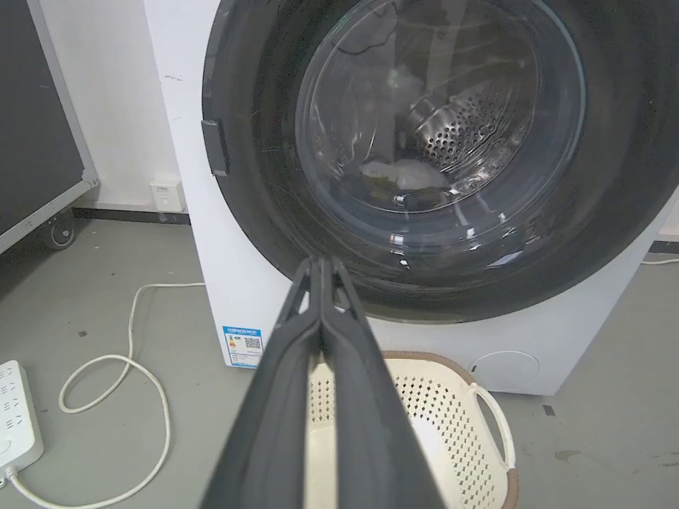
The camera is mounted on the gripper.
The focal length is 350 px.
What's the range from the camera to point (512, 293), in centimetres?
43.8 centimetres.
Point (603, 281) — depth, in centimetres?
47.5 centimetres.
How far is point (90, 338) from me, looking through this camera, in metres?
0.751 metres.
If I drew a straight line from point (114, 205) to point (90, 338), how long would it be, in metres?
0.567 metres.
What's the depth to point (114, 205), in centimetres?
113.8 centimetres.
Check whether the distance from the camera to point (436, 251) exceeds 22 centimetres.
Yes.
